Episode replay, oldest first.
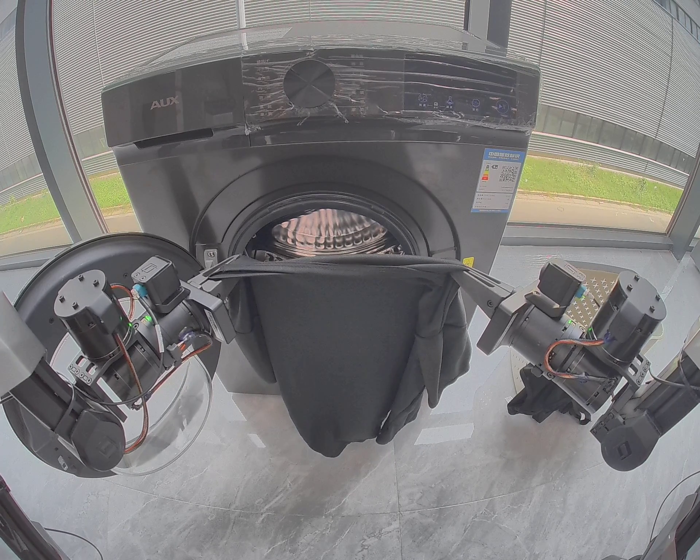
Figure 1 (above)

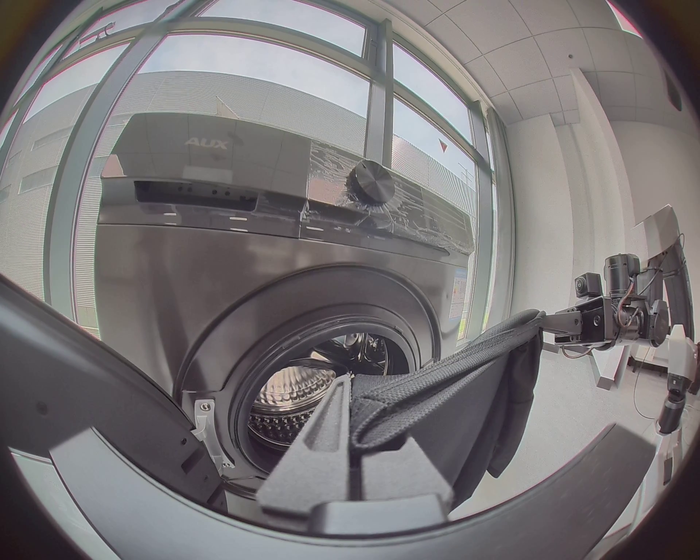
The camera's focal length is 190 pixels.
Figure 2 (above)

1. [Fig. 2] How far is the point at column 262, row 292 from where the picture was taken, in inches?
7.1
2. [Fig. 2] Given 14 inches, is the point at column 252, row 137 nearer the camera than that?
Yes
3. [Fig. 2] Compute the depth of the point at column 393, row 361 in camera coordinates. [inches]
14.6
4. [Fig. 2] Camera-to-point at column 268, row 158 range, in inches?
6.2
